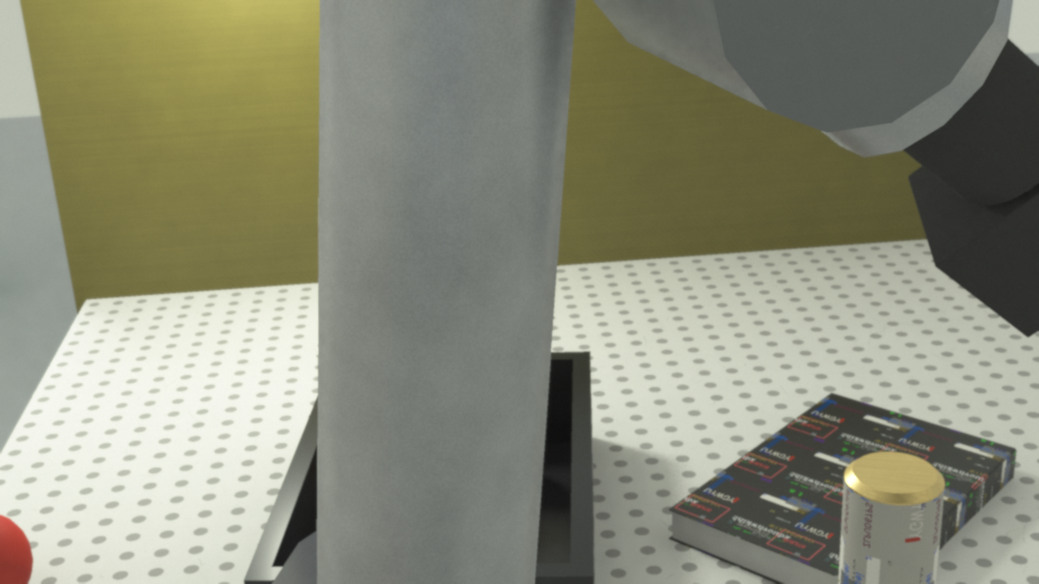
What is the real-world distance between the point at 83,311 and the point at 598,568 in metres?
0.691

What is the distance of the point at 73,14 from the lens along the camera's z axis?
1.274 m

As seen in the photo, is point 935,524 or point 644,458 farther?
point 644,458

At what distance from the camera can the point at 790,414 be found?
1086mm

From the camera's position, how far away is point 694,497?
929mm

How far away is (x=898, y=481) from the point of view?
72.7 centimetres

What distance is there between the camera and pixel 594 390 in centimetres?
114.1

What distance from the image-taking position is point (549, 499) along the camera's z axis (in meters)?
0.976

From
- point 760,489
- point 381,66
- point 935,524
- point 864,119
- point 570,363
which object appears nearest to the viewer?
point 381,66

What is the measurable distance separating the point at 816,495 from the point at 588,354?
20.6 cm

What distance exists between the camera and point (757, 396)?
111.8cm

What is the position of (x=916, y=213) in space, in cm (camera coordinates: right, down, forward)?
(41.9, -8.3, 142.5)

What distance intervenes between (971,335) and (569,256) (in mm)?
413

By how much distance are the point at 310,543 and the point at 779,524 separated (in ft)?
1.526

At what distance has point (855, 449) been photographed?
3.217ft

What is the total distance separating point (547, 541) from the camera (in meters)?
0.925

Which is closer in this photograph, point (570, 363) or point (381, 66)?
point (381, 66)

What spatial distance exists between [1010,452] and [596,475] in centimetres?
29.9

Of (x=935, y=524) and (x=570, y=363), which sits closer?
(x=935, y=524)

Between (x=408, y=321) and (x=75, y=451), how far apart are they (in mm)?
767

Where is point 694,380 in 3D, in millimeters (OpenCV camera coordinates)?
(149, 75, 1151)

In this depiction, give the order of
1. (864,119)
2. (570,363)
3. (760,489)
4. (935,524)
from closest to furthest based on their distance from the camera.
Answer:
(864,119)
(935,524)
(760,489)
(570,363)

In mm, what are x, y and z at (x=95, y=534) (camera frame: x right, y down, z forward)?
(-304, 173, 965)
